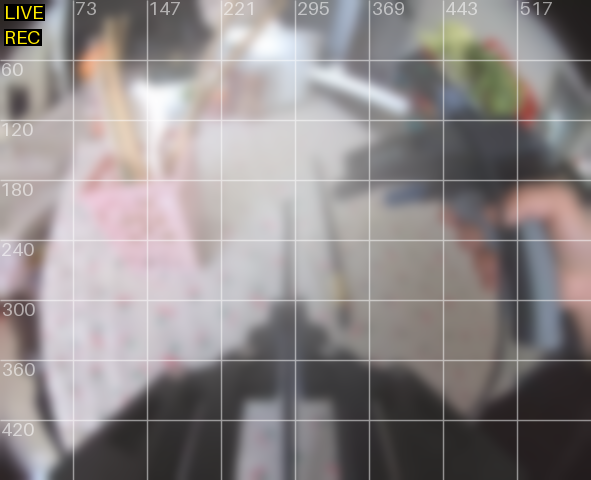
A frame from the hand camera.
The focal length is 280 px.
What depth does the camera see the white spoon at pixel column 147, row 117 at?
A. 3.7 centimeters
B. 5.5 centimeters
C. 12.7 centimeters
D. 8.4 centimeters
C
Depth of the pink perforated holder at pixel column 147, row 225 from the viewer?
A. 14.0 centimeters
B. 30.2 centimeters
A
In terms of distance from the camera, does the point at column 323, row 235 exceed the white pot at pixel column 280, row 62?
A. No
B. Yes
A
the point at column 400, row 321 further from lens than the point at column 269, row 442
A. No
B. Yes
B
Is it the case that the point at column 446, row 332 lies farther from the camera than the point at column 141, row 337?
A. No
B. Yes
B
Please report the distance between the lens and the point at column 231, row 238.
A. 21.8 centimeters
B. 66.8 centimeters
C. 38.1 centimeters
A
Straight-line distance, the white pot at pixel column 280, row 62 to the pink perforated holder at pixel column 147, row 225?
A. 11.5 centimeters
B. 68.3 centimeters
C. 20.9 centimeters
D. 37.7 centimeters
D
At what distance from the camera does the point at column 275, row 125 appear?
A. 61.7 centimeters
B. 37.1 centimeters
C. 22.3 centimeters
B
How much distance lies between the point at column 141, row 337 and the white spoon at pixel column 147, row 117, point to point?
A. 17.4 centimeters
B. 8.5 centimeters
A
